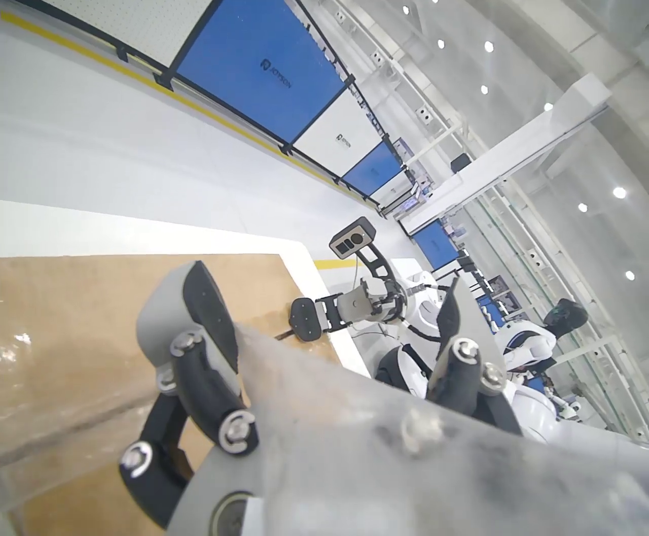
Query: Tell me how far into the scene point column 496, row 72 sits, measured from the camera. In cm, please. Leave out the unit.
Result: 549.0
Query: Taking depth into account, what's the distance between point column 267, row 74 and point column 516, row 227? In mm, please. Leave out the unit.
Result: 7209
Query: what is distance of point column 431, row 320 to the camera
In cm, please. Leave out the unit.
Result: 41.1
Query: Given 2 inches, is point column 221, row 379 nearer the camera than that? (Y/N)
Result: N
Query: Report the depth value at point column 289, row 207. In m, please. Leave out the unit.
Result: 2.465
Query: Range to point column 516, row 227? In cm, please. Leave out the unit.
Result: 650.4
